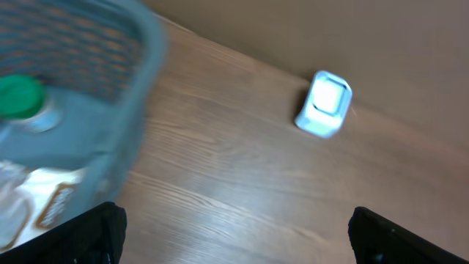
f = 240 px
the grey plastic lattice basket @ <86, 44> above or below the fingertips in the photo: Above.
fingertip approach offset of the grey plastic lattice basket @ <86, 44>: 27 cm.
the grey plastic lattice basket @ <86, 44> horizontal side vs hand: Left.
